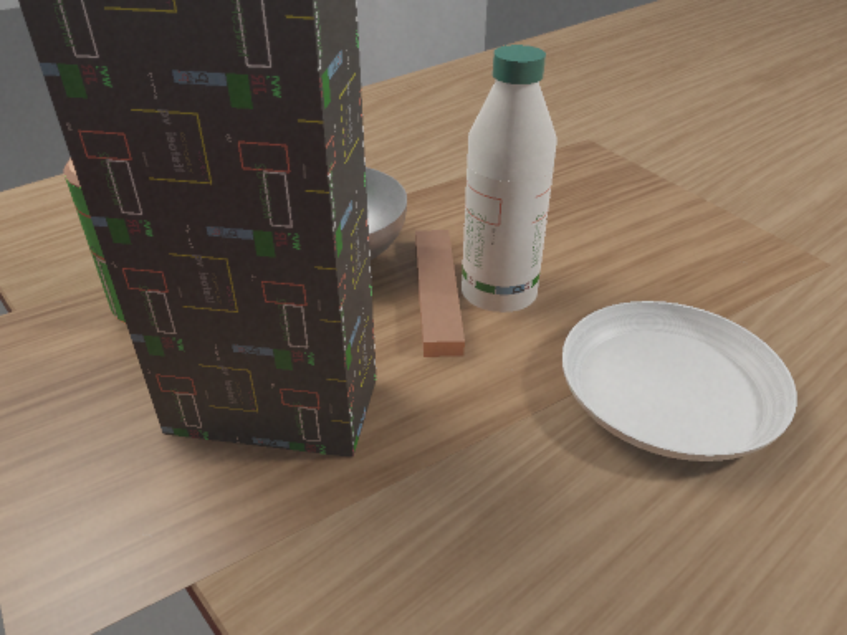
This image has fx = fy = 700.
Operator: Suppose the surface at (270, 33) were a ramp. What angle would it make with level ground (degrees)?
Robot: 90
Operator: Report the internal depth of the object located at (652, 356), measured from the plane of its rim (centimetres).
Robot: 1.5
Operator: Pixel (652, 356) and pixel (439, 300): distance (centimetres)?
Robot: 14.3
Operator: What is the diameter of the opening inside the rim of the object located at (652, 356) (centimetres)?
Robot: 13.0
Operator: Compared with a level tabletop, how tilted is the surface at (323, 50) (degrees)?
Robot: 89
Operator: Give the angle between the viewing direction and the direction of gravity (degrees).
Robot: 52
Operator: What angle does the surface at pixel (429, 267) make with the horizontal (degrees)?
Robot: 0
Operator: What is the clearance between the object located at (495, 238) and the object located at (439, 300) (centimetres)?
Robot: 0.5
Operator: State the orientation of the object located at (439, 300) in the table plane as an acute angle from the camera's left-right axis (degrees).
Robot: 87
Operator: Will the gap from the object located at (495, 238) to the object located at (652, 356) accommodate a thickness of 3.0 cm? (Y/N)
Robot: Y
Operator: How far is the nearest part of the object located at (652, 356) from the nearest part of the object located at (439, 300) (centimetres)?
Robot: 6.1
